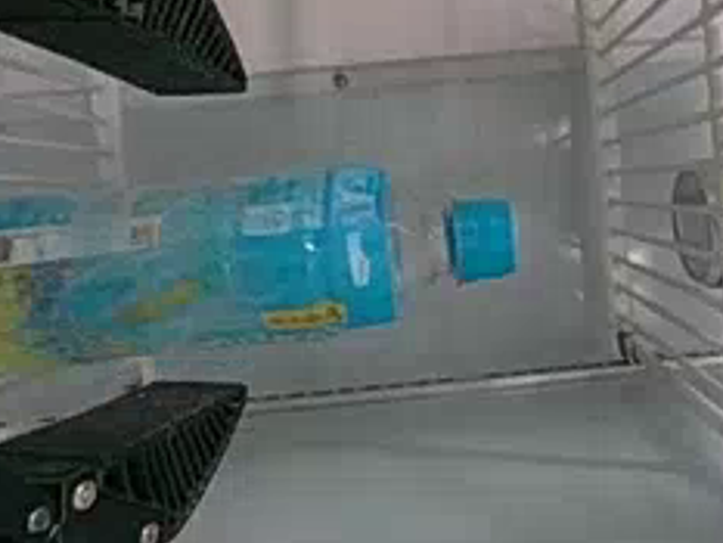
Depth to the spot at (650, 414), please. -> In this image, the depth of the spot at (650, 414) is roughly 30.1 cm.
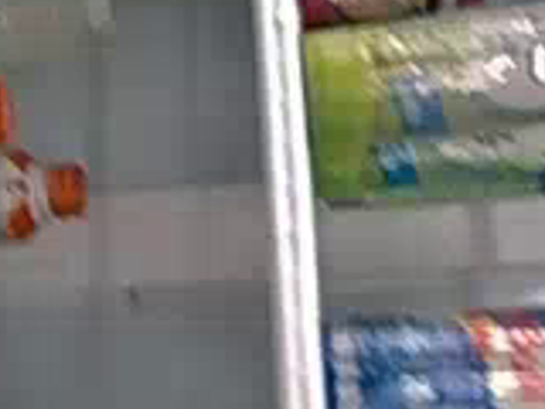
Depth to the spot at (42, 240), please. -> In this image, the depth of the spot at (42, 240) is roughly 63.5 cm.
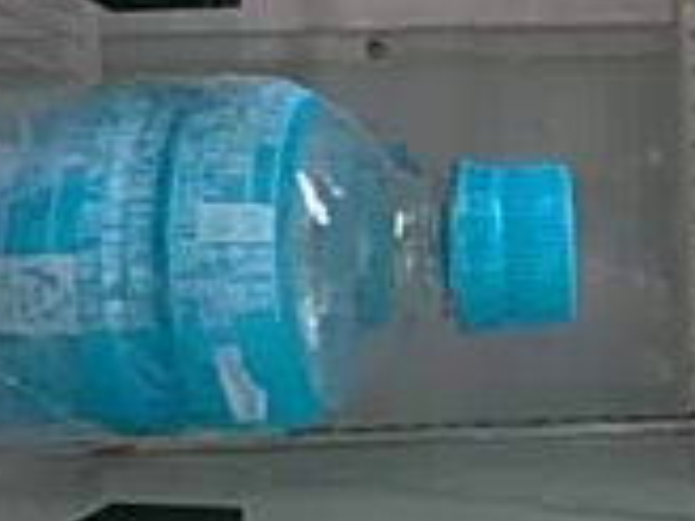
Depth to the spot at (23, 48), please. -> In this image, the depth of the spot at (23, 48) is roughly 43.7 cm.
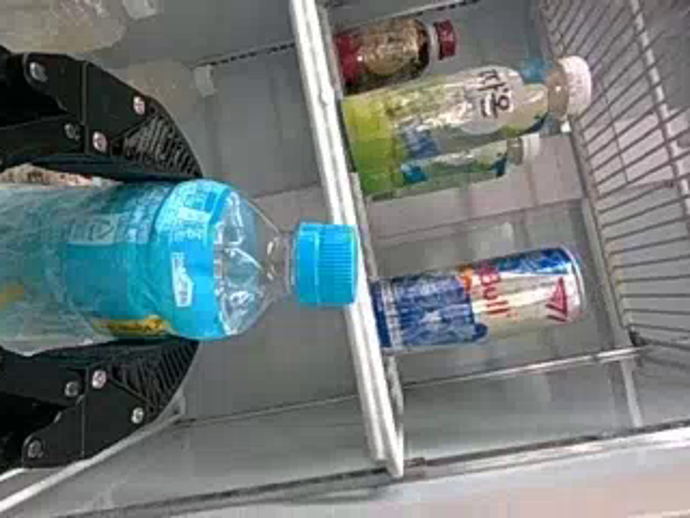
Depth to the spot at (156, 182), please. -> In this image, the depth of the spot at (156, 182) is roughly 16.9 cm.
